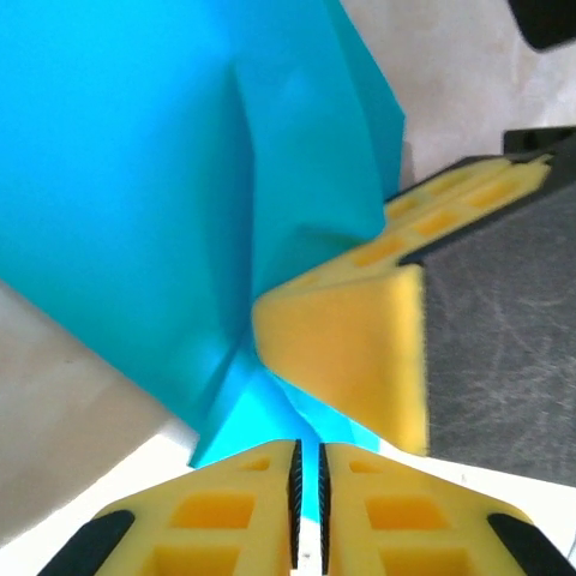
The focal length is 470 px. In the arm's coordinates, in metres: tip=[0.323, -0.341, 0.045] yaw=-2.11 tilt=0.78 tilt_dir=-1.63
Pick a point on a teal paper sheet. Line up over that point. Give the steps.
Teal paper sheet: at (145, 161)
Going straight down, the gripper lands at: (238, 422)
Offset right in the image ≈ -0.021 m
Offset up in the image ≈ 0.060 m
Image right, in the arm's axes = (cos(yaw), sin(yaw)) = (cos(-2.11), sin(-2.11)) = (-0.513, -0.858)
Image up, in the arm's axes = (-sin(yaw), cos(yaw)) = (0.858, -0.513)
Move = offset right × image right + offset up × image up = -0.021 × (-0.513, -0.858) + 0.060 × (0.858, -0.513) = (0.062, -0.013) m
Goal = tip + move = (0.323, -0.341) + (0.062, -0.013) = (0.385, -0.354) m
Length of the move = √(0.062² + (-0.013)²) = 0.063 m
Lined up before the move (within 0.02 m)? 0.063 ≥ 0.02, so no
